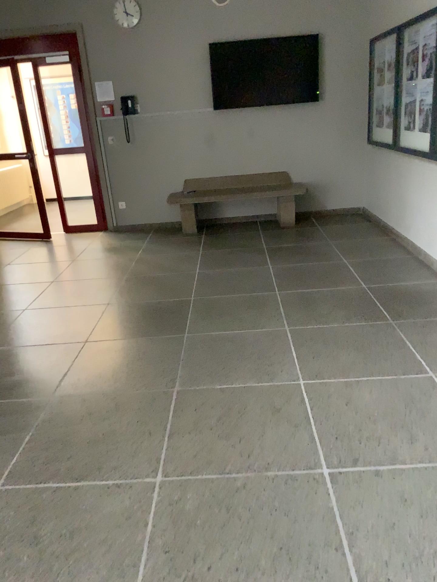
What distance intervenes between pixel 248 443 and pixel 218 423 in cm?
21

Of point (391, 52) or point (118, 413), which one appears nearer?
point (118, 413)

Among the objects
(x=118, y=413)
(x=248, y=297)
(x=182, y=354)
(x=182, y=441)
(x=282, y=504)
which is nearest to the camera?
(x=282, y=504)

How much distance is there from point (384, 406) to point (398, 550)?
82 cm

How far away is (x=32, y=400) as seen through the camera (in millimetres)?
2658

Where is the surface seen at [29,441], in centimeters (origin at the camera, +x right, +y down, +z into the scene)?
(-90, 75, 230)

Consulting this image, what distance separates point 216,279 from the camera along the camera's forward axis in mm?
4297

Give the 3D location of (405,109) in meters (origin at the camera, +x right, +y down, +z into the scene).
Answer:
(1.74, -1.63, 4.48)

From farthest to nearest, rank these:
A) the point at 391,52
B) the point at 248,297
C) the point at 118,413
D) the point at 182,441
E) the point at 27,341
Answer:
the point at 391,52, the point at 248,297, the point at 27,341, the point at 118,413, the point at 182,441

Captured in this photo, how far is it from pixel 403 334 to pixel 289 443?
1.29m

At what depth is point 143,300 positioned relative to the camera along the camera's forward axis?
3.96 meters

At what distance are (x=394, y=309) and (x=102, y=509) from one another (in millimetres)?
2380

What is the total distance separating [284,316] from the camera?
3.45 meters

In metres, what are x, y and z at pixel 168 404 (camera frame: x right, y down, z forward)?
(-0.25, 0.62, 2.51)

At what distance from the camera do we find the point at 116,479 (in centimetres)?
201

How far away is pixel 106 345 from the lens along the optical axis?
10.6 ft

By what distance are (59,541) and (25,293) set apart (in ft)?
9.78

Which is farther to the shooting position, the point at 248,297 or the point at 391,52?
the point at 391,52

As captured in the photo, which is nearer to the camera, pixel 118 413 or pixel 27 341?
pixel 118 413

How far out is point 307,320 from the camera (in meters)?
3.35

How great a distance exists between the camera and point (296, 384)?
2.60 m

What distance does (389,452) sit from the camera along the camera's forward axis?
203cm

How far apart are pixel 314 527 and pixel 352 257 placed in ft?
10.6
